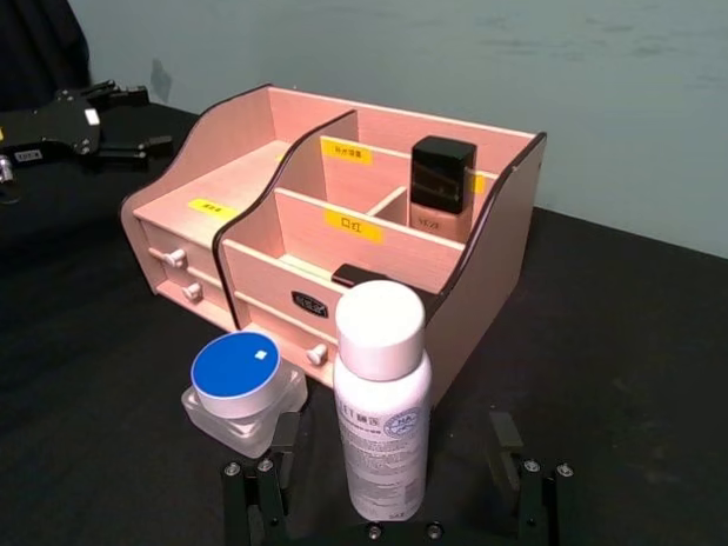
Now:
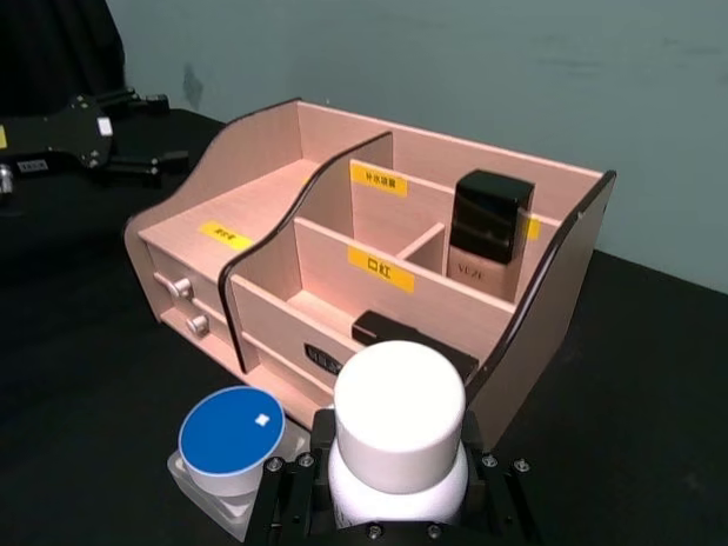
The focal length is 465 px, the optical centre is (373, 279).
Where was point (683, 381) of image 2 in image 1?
[615, 310]
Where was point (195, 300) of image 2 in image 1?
[190, 268]
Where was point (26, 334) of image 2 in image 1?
[32, 313]
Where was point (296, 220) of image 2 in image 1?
[277, 190]
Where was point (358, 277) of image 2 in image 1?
[333, 235]
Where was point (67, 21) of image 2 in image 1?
[28, 18]
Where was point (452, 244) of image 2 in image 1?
[412, 201]
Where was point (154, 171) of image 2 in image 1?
[142, 155]
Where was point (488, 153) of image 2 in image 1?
[437, 123]
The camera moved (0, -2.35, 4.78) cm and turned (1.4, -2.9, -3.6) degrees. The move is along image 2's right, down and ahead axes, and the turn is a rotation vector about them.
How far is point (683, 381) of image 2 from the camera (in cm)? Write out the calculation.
Same point in image 1: (615, 310)
Lens distortion: small
Corrected for the turn = (615, 310) rotated by (-1.4, 2.9, 3.6) degrees = (643, 339)
Disparity in y = 339 - 381 = -42 px
Pixels from centre = 339 - 279 = 60 px
Depth = (focal length · move down - pixels from centre · move ahead) / disparity = (465 · (-2.35) - 60 · 4.78) / (-42) = (-1092.75 - 286.8) / (-42) = -1379.55 / (-42) = 32.8 cm
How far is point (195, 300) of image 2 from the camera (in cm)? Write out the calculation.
Same point in image 1: (190, 268)
Lens distortion: small
Corrected for the turn = (190, 268) rotated by (-1.4, 2.9, 3.6) degrees = (217, 269)
Disparity in y = 269 - 300 = -31 px
Pixels from centre = 269 - 279 = -10 px
Depth = (focal length · move down - pixels from centre · move ahead) / disparity = (465 · (-2.35) - (-10) · 4.78) / (-31) = (-1092.75 - (-47.8)) / (-31) = -1044.95 / (-31) = 33.7 cm
